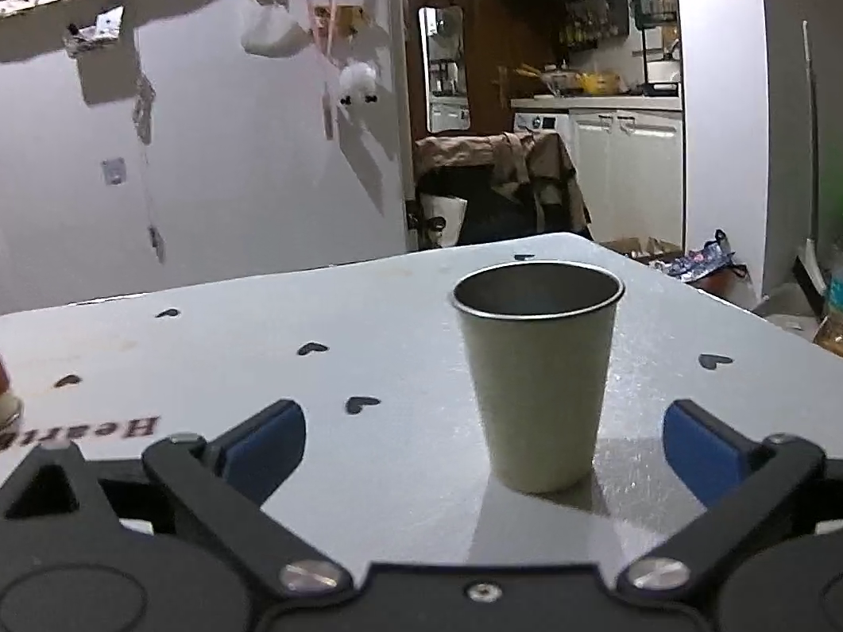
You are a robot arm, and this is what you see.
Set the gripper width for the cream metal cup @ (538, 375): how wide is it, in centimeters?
~6.7 cm
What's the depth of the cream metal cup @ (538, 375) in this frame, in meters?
~0.260 m
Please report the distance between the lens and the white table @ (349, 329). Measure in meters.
~0.517 m
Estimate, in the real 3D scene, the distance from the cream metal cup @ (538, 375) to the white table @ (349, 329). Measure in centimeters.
~29.7 cm
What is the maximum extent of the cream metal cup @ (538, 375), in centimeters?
~12.0 cm
